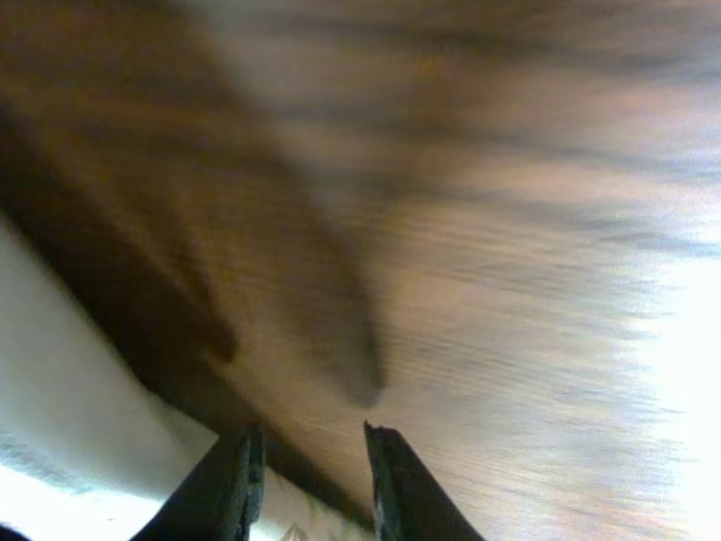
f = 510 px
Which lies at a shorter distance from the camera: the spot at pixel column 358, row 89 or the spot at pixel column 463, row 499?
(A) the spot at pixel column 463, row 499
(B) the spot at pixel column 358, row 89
B
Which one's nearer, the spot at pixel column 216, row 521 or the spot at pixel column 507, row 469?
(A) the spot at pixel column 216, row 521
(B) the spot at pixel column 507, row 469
A
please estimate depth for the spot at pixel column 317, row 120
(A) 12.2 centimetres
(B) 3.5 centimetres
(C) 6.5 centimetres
C
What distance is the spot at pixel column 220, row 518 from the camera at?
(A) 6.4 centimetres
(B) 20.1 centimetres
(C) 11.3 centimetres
A
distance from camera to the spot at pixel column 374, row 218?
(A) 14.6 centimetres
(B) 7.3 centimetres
B
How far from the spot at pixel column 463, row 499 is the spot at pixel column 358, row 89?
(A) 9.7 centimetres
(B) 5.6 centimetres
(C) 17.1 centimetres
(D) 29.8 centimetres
A
